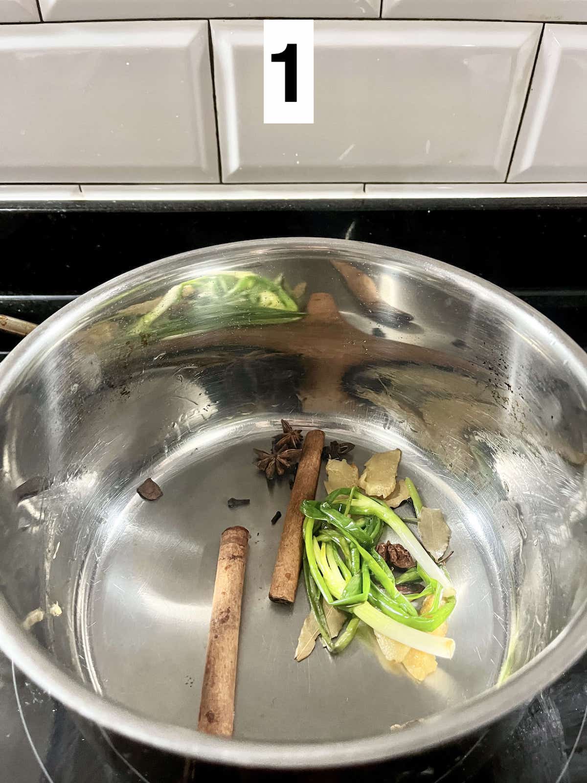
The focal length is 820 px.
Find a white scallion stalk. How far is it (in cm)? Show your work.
Location: (383, 619)
Edge pixels: (315, 554), (451, 657)
Apparent size = sqrt((451 - 315)^2 + (657 - 554)^2) = 171 px
Physical size: about 6.7 cm
Depth = focal length * physical size / apparent size = 820 * 6.7 / 171 = 32.1 cm
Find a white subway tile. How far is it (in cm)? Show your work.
Location: (380, 103)
Edge pixels: (218, 117), (526, 91)
Apparent size = sqrt((526 - 218)^2 + (117 - 91)^2) = 309 px
Physical size: about 13.4 cm
Depth = focal length * physical size / apparent size = 820 * 13.4 / 309 = 35.6 cm
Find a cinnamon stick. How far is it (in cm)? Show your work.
Location: (223, 636)
Edge pixels: (214, 733), (237, 526)
Apparent size = sqrt((237 - 214)^2 + (733 - 526)^2) = 208 px
Physical size: about 8.0 cm
Depth = focal length * physical size / apparent size = 820 * 8.0 / 208 = 31.5 cm
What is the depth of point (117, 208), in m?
0.378
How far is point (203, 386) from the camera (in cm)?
40.3
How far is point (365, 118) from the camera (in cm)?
36.2
